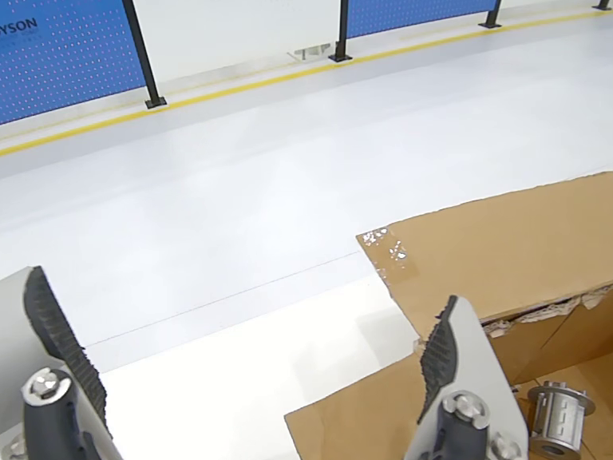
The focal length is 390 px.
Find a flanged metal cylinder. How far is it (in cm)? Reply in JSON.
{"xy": [556, 438], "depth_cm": 33.8}
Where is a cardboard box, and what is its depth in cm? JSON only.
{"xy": [591, 289], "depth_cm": 29.5}
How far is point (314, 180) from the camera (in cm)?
187.2
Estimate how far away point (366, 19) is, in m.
2.737
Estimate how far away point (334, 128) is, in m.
2.190
